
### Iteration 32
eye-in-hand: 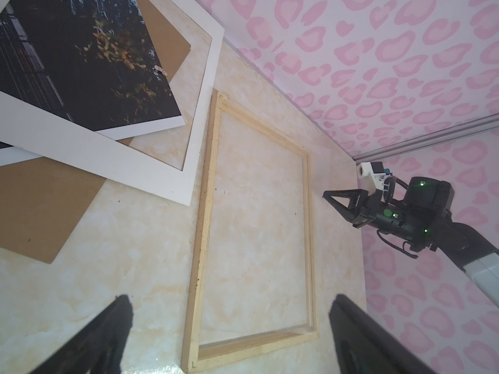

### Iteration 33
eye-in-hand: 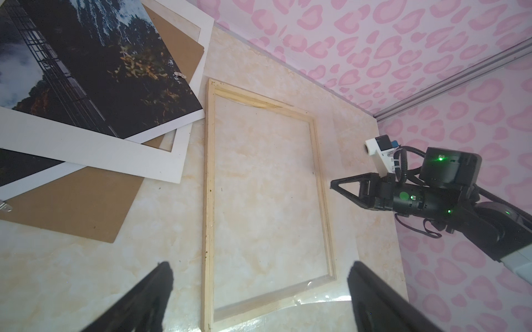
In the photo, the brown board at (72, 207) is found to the left of the gripper.
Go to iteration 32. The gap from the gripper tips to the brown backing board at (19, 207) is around 26 cm.
